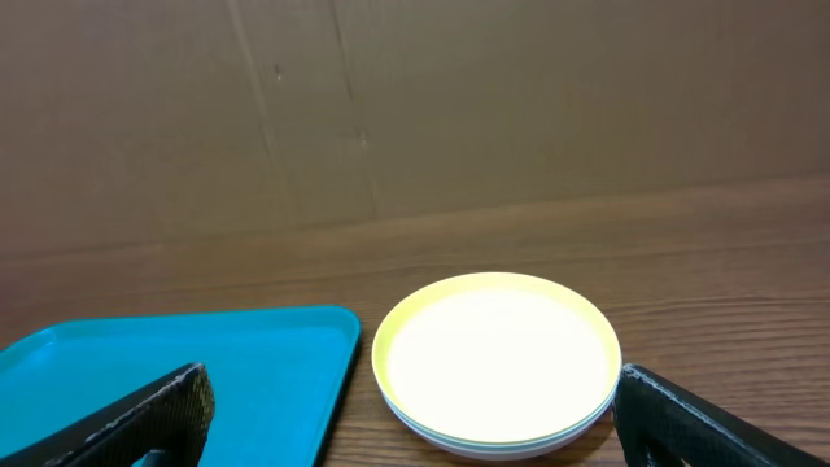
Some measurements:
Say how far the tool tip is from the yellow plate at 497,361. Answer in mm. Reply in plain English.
It's 251 millimeters.
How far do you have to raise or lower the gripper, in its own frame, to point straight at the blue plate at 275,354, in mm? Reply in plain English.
The up/down move of the end effector in its own frame that lines it up with the blue plate at 275,354 is 198 millimeters down.
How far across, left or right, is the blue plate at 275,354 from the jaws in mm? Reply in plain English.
130 millimeters to the left, approximately.
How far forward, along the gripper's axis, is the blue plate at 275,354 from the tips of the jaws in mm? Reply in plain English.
Approximately 239 millimeters.
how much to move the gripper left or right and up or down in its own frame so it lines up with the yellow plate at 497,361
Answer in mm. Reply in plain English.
Shift 66 millimeters to the right and 157 millimeters down.
